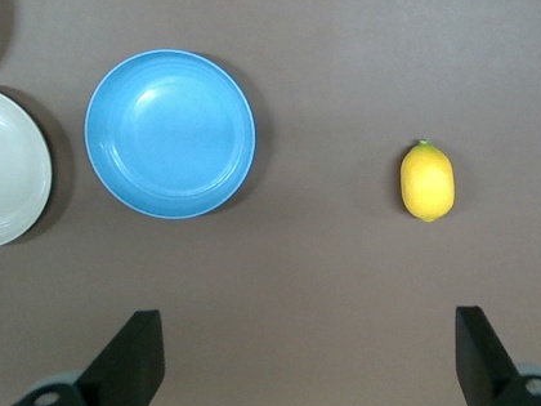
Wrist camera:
**Question:** What's the camera's distance to the blue plate at x=169, y=121? Roughly is fine. Tell me briefly.
**Answer:** About 59 centimetres.

**Question:** How long is the lemon physically? Roughly is fine. Answer in a sentence.
**Answer:** It's about 9 centimetres long.

**Question:** Does a 10 centimetres opening suffice to grasp the blue plate at x=169, y=121 across its width?
**Answer:** No

**Question:** Can you estimate how wide the lemon actually is? Roughly is fine. Tell me briefly.
**Answer:** Probably around 6 centimetres.

